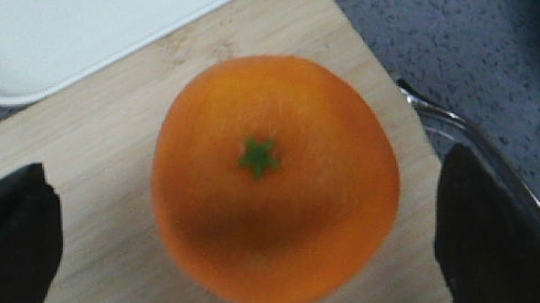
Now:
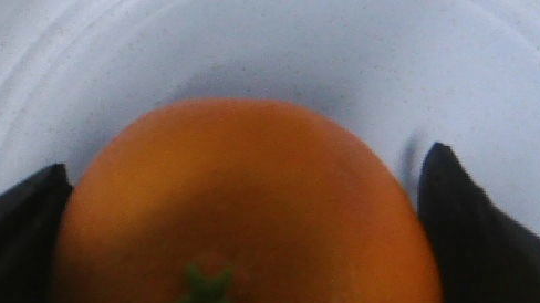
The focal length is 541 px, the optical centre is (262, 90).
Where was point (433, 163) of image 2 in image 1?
on the gripper
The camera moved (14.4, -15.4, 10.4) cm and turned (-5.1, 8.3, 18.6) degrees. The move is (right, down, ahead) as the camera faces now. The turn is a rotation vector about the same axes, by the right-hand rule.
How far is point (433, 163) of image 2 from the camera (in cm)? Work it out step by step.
Same point in image 1: it moves with the camera, so can't triangulate
Estimated depth ≈ 11.1 cm
